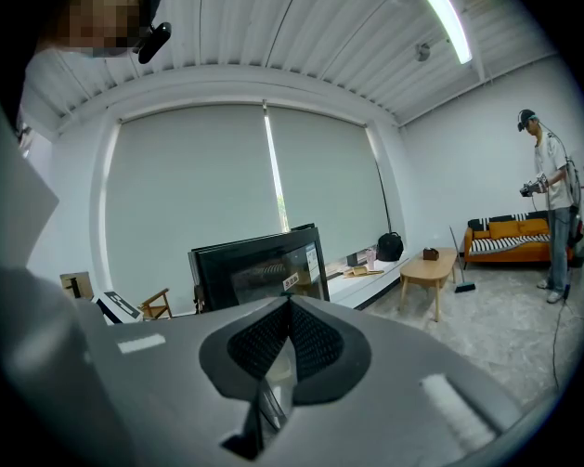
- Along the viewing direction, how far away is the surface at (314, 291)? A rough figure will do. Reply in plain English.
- The surface at (314, 291) sits about 0.4 m away.
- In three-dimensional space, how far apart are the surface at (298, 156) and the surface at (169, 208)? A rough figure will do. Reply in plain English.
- My estimate is 1.4 m.
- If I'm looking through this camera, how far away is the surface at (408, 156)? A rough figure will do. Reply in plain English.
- 2.0 m, roughly.
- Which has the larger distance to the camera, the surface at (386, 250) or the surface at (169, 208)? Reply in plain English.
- The farther one is the surface at (386, 250).
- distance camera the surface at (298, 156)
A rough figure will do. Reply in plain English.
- Around 1.4 m.
